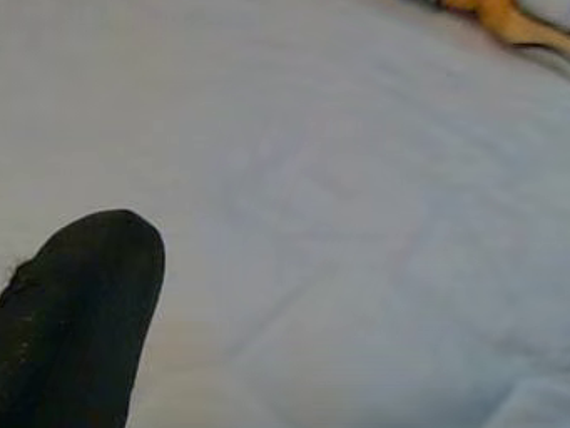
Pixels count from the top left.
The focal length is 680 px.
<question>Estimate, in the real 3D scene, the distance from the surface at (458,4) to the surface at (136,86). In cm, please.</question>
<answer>29.6</answer>
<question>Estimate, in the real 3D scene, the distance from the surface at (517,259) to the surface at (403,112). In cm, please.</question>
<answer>16.2</answer>
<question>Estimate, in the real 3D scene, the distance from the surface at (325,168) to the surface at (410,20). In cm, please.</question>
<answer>23.8</answer>
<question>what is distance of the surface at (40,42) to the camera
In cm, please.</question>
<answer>62.9</answer>
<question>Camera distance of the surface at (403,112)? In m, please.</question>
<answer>0.507</answer>
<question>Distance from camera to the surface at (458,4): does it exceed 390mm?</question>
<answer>Yes.</answer>
